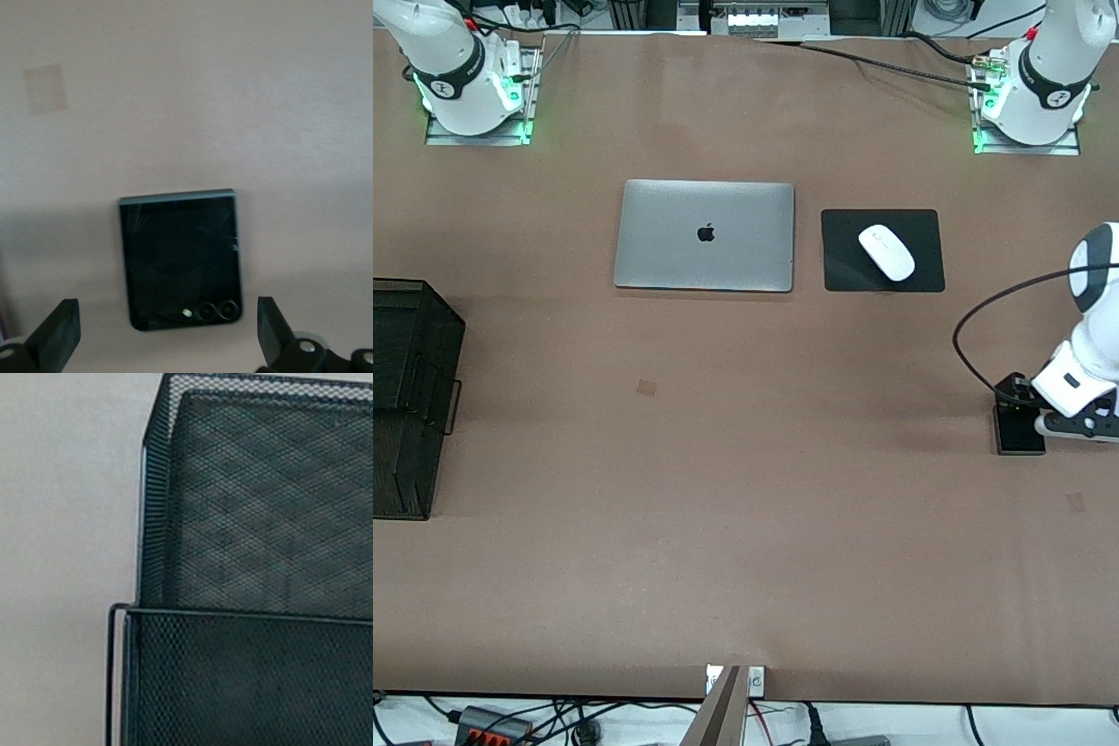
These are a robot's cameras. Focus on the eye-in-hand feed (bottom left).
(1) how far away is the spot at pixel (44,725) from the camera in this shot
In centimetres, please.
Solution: 52.6 cm
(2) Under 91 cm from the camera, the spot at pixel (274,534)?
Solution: Yes
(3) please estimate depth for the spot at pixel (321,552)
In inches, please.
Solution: 19.5 in
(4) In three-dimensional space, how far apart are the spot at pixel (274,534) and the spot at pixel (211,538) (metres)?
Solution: 0.045 m
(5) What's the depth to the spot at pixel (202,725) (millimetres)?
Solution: 507 mm
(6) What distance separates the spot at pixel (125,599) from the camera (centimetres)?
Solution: 51.4 cm
